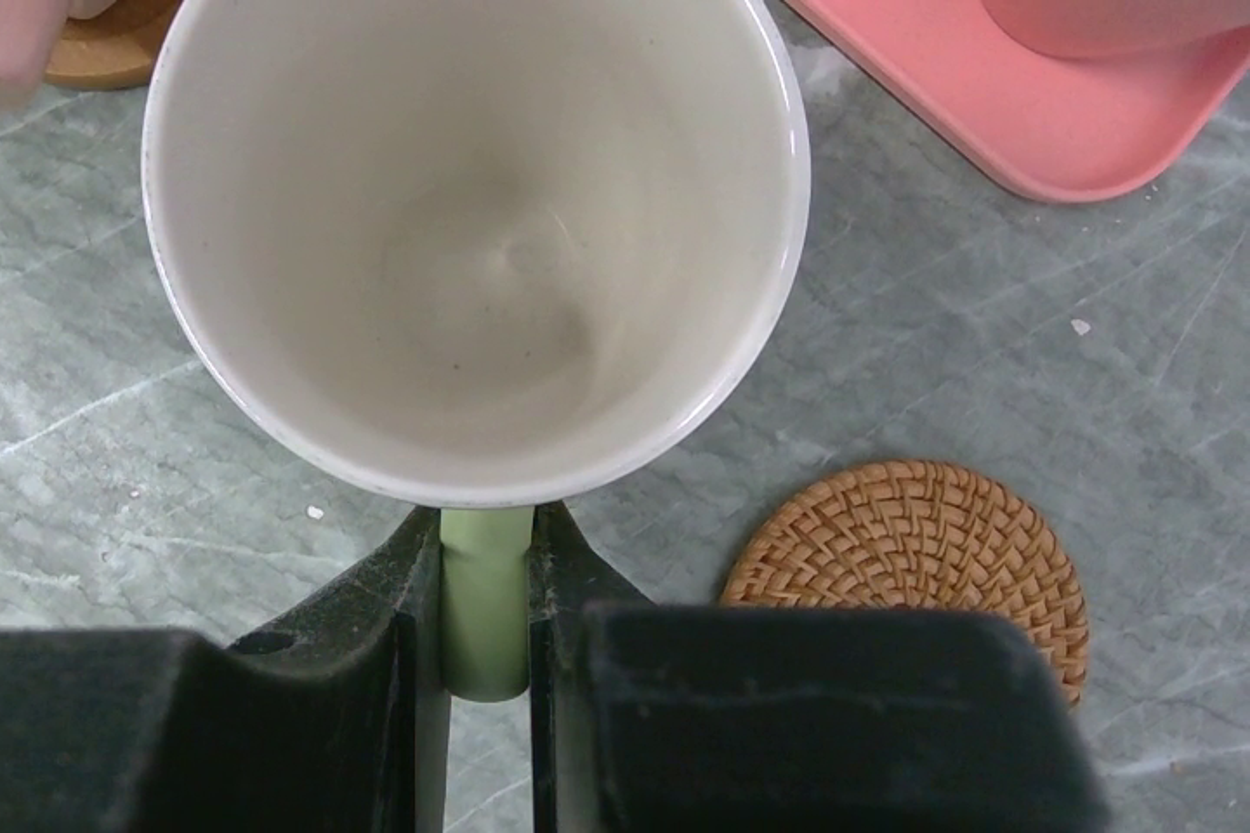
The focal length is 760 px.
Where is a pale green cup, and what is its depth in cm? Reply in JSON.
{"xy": [473, 261], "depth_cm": 14.5}
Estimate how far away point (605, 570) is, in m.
0.099
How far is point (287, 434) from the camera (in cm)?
8.7
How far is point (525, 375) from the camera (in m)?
0.141
